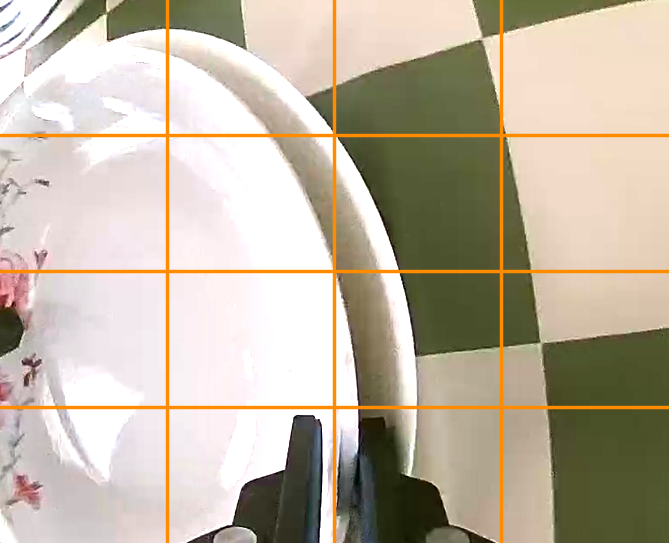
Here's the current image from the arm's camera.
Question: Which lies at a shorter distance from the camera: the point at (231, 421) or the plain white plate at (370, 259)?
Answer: the plain white plate at (370, 259)

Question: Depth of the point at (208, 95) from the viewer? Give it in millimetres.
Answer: 123 mm

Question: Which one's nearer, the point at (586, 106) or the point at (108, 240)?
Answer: the point at (586, 106)

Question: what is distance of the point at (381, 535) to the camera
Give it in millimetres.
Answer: 80 mm

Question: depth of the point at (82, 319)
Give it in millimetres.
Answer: 198 mm

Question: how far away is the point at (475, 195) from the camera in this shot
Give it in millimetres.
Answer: 138 mm

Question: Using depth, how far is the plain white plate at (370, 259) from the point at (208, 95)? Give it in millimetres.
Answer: 55 mm

